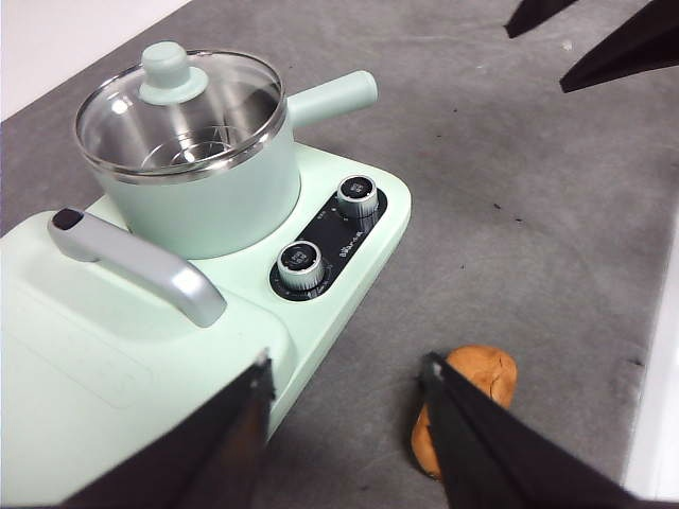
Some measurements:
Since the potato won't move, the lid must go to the right in the image to meet it.
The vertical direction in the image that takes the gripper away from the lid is down.
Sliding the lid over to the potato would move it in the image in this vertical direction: down.
